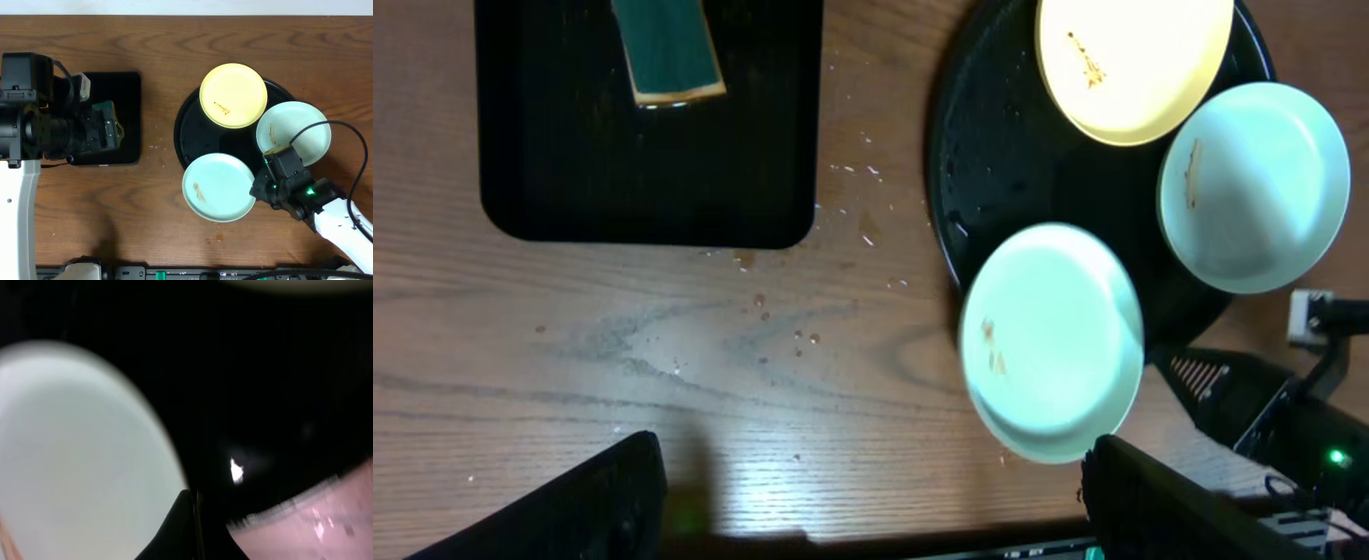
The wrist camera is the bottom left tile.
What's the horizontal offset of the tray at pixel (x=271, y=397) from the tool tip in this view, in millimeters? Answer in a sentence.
Lining my fingers up with the tray at pixel (x=271, y=397) takes a sideways move of 37 millimeters right.
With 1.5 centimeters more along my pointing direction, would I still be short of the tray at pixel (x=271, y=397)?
Yes
